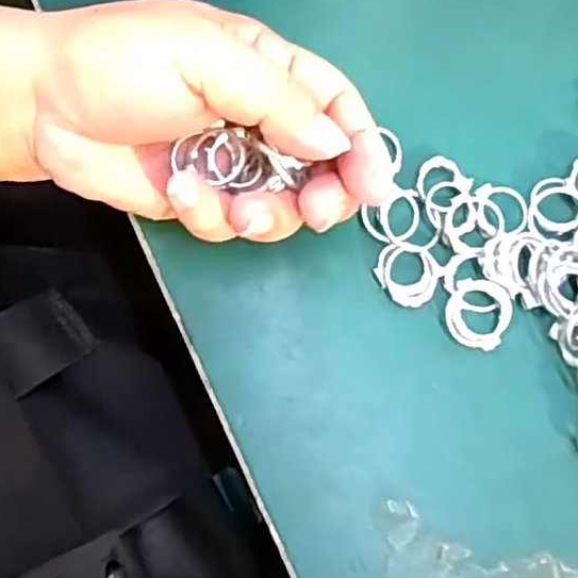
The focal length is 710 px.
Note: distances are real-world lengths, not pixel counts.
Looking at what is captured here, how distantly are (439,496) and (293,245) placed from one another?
0.101 meters

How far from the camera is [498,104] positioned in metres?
0.280

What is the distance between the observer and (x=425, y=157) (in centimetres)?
27.2

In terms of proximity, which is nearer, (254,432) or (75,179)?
(75,179)

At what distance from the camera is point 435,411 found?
0.260 meters

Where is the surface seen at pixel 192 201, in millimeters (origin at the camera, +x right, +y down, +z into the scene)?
(-30, -27, 214)

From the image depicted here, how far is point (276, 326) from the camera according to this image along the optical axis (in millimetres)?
262

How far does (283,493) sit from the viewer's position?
25.2 cm

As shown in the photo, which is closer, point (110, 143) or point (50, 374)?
point (110, 143)

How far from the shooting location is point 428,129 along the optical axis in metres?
0.275

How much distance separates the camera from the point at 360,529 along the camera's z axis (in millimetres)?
253

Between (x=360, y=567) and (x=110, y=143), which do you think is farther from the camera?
(x=360, y=567)

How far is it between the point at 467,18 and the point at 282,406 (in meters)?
0.172

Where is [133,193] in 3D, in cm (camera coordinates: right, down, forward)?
(-5.2, -3.2, 23.1)

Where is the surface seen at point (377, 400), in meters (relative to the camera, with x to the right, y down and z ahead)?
(0.031, 0.039, 0.260)

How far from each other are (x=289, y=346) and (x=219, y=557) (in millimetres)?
103

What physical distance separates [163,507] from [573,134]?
21.9 cm

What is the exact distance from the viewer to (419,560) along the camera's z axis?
0.253m

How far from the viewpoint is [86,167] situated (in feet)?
0.728

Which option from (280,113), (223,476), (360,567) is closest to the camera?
(280,113)

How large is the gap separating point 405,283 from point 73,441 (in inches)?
5.38

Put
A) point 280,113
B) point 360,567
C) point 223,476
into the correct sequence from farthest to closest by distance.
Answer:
point 223,476 > point 360,567 > point 280,113

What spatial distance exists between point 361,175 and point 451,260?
0.064m
